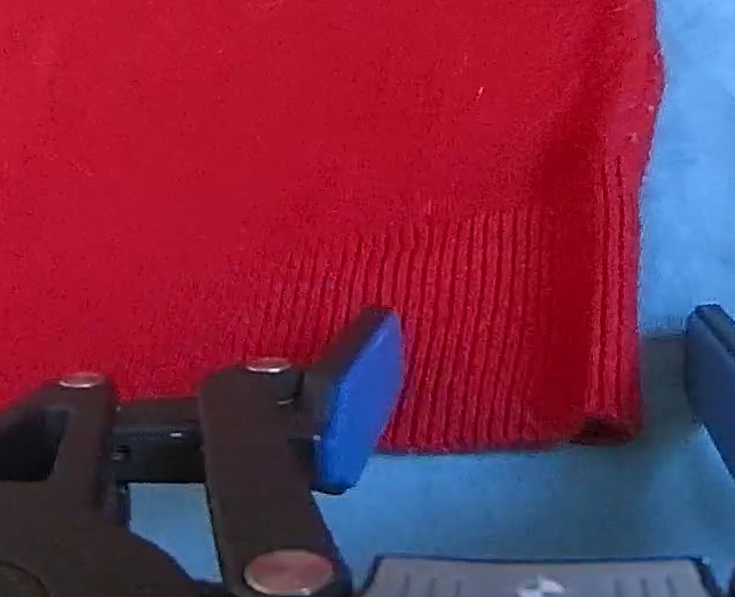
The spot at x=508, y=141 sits 21.5 cm from the camera.
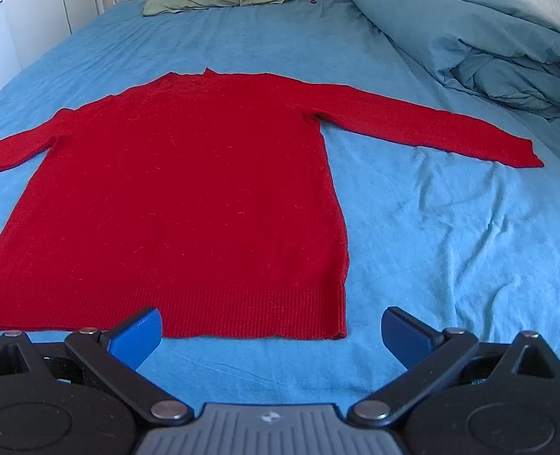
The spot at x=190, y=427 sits 5.3 cm from the camera.
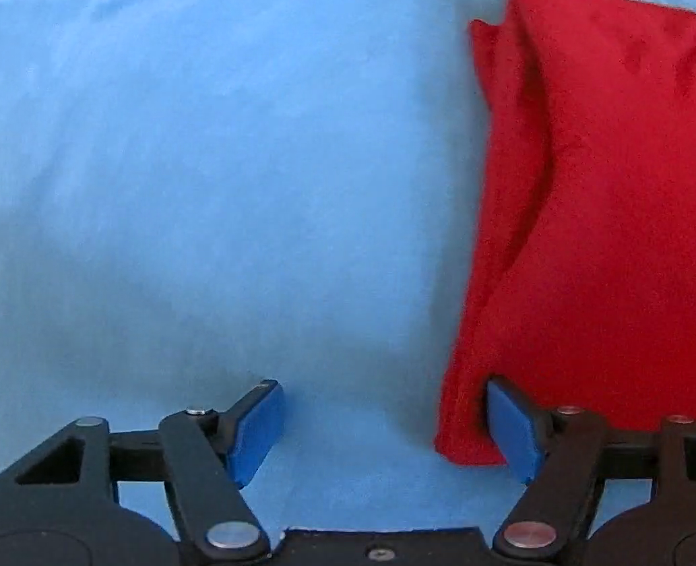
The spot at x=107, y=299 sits 15.0 cm from the camera.
